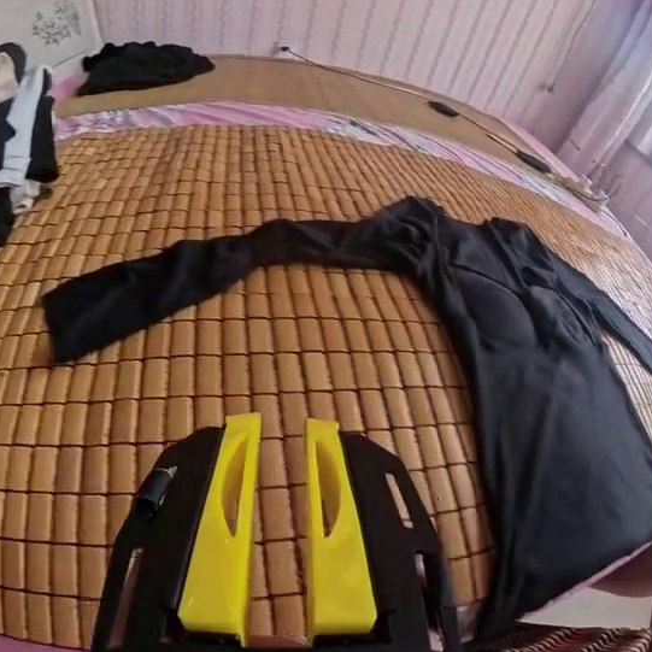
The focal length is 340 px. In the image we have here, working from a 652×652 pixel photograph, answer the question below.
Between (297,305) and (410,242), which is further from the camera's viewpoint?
(410,242)

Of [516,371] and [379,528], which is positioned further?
[516,371]

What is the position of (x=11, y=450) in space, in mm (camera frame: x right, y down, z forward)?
(-260, 85, 190)

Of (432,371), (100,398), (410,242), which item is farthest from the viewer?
(410,242)

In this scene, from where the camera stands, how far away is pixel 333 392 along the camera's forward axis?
28.8cm

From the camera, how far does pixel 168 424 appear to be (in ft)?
0.77

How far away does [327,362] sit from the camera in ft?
1.00

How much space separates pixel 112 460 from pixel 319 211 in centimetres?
39.1

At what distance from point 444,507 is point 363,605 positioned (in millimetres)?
233

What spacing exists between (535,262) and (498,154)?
0.67 meters

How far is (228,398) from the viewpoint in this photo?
0.858ft

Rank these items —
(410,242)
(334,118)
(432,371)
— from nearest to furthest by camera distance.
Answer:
(432,371) → (410,242) → (334,118)

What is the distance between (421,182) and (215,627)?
71.4 cm

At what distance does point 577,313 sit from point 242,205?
53.5 cm

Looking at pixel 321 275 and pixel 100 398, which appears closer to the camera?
pixel 100 398

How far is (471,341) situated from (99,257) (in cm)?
42.6

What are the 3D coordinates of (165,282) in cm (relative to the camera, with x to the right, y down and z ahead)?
(-15.4, -4.9, 31.4)

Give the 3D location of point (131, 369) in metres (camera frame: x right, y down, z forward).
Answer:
(-0.165, 0.030, 0.259)

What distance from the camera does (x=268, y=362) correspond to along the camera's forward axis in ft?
0.95

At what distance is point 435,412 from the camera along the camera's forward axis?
0.986ft

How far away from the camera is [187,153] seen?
528 millimetres

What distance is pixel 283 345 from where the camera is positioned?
0.30 m

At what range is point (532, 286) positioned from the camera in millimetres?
487
